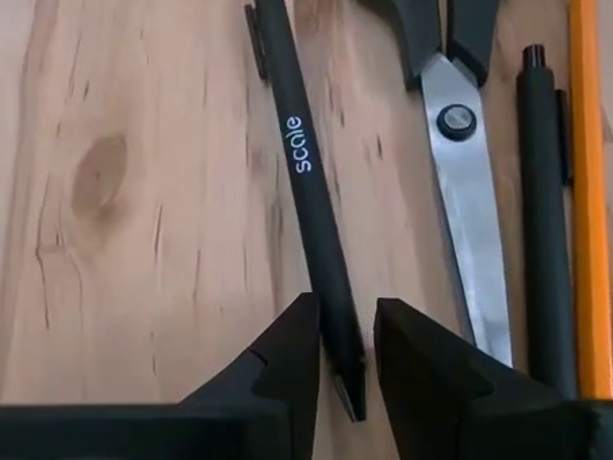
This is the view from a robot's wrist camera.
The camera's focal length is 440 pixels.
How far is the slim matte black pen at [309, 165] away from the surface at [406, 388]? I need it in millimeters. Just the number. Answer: 65
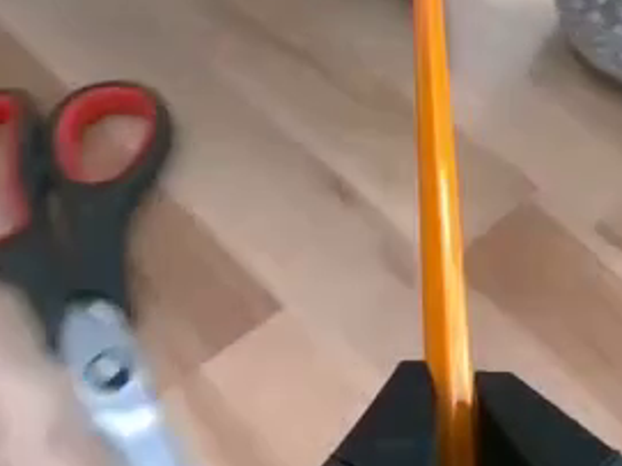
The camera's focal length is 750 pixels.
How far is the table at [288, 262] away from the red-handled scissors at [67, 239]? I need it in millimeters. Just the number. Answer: 62
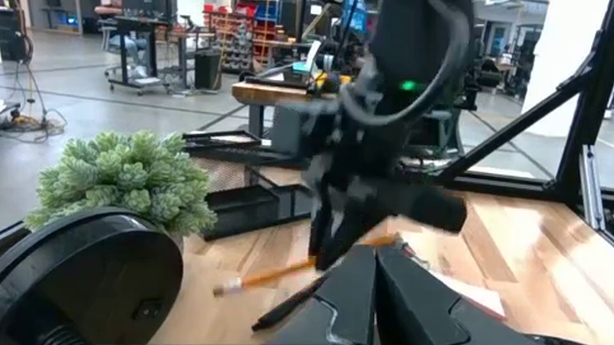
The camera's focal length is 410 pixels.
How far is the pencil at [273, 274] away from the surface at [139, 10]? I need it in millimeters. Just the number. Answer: 5026
